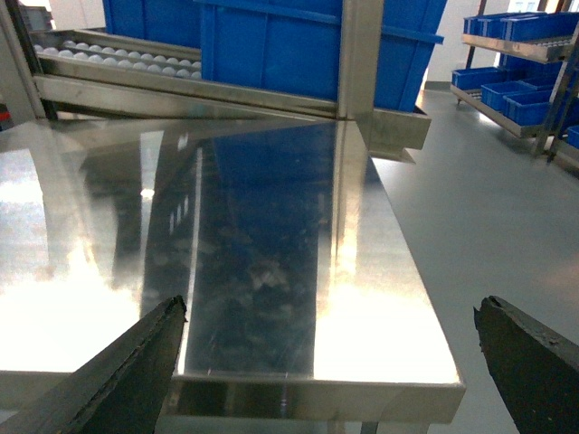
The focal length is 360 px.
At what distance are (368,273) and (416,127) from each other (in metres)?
0.553

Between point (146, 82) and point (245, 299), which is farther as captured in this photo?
point (146, 82)

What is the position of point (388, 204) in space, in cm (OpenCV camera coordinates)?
(10.2, -2.2, 39.7)

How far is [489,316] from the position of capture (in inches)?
3.70

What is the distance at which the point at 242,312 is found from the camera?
0.250m

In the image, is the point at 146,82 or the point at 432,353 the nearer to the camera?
the point at 432,353

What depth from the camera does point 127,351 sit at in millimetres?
78

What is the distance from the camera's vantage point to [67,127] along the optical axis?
2.114ft

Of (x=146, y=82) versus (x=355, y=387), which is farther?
(x=146, y=82)

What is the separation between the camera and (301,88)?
0.755 metres

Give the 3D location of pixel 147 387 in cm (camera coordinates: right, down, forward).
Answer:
(-3.4, 3.7, 8.2)

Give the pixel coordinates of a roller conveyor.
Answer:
[127, 61]

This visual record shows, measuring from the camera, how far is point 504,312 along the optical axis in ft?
0.291

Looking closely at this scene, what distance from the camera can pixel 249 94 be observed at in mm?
719

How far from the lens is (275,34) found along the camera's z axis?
2.308ft

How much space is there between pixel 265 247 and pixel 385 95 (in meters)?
0.555

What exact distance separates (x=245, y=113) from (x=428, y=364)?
0.600 metres

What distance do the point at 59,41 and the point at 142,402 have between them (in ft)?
4.135
